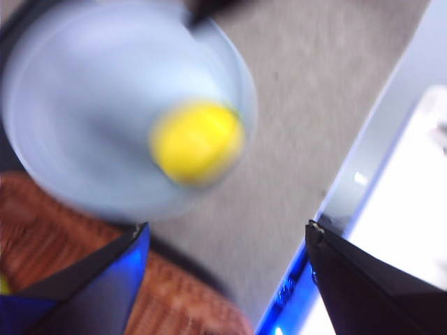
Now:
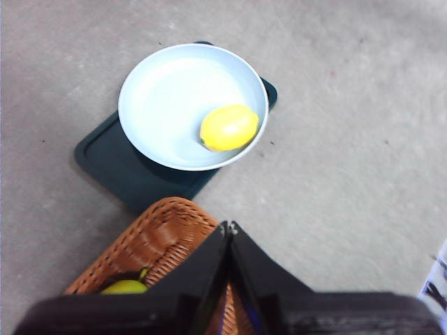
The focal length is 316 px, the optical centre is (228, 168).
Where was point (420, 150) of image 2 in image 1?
[313, 83]
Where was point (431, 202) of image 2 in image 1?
[324, 140]
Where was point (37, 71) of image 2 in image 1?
out of view
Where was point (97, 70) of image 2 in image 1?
out of view
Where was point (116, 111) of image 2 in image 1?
out of view
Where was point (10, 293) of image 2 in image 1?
out of view
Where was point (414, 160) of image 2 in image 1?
[307, 96]
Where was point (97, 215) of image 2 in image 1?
out of view
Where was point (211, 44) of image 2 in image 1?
out of view
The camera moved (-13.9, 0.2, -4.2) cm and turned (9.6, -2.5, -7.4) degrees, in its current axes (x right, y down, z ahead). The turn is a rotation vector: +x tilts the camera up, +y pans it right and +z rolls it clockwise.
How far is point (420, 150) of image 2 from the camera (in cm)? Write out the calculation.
Match in image 1: (313, 83)
Lens distortion: small
With the camera's turn undone = (313, 83) rotated by (-9.6, 2.5, 7.4) degrees = (332, 149)
Disparity in x = 332 - 420 = -88 px
Pixels from centre = 332 - 228 = 104 px
Depth = (focal length * move right - pixels from centre * move ahead) / disparity = (316 * (-13.9) - 104 * (-4.2)) / (-88) = (-4392.4 - (-436.8)) / (-88) = -3955.6 / (-88) = 44.9 cm
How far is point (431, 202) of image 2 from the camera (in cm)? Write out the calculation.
Match in image 1: (324, 140)
Lens distortion: small
With the camera's turn undone = (324, 140) rotated by (-9.6, 2.5, 7.4) degrees = (339, 207)
Disparity in x = 339 - 431 = -92 px
Pixels from centre = 339 - 228 = 111 px
Depth = (focal length * move right - pixels from centre * move ahead) / disparity = (316 * (-13.9) - 111 * (-4.2)) / (-92) = (-4392.4 - (-466.2)) / (-92) = -3926.2 / (-92) = 42.7 cm
